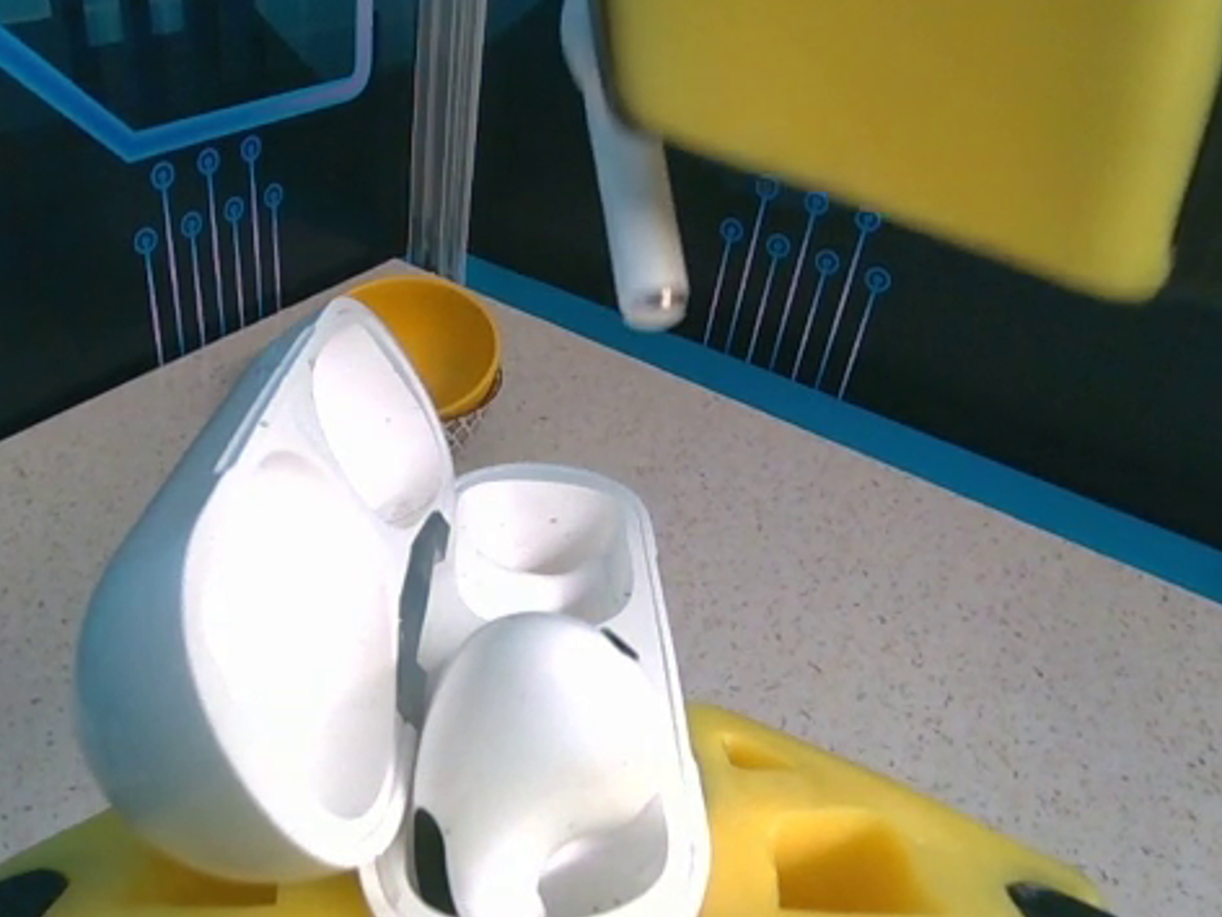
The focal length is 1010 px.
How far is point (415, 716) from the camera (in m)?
0.066
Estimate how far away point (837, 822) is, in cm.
6.6
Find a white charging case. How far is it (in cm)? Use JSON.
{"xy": [286, 578], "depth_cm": 6.0}
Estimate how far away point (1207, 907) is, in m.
0.410
